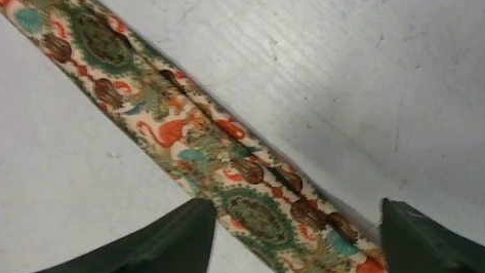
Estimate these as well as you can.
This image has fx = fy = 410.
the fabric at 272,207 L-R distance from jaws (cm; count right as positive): -1.0
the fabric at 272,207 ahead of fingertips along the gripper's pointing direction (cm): 1.8
